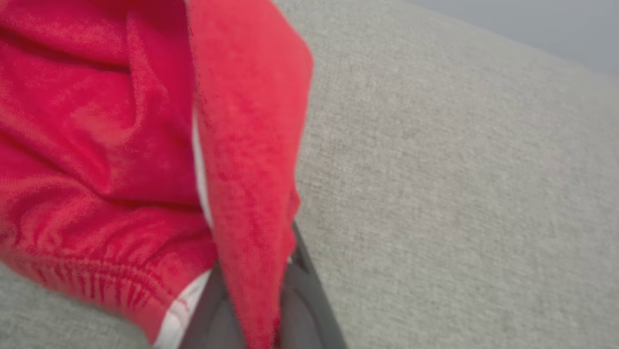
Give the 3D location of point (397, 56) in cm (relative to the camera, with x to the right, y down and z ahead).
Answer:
(5.3, -7.2, 24.0)

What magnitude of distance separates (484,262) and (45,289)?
0.512ft

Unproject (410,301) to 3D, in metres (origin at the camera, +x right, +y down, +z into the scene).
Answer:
(0.035, 0.044, 0.135)

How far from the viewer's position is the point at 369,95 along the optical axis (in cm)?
20.3

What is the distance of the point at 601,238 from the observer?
186 mm

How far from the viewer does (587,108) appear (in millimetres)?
274

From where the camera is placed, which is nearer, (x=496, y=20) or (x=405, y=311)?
(x=405, y=311)

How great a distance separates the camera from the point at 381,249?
144 mm

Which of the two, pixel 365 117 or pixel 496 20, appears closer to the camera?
pixel 365 117

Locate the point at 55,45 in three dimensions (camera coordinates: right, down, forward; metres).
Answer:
(-0.075, -0.039, 0.105)

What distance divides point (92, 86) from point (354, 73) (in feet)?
0.46

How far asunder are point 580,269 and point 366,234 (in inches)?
3.84

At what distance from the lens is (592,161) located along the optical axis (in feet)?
0.74

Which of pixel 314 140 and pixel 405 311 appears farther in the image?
pixel 314 140

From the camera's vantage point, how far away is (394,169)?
0.17 m

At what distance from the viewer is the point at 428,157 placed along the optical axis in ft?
0.60

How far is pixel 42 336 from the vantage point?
0.313 feet

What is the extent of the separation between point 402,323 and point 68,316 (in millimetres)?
105

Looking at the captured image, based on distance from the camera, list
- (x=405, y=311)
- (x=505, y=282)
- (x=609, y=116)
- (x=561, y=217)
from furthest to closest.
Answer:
(x=609, y=116), (x=561, y=217), (x=505, y=282), (x=405, y=311)

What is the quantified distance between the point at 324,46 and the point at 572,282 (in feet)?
0.54

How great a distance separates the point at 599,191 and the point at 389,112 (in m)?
0.12

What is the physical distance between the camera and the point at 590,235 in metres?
0.18

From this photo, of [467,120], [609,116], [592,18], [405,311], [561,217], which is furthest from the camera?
[592,18]
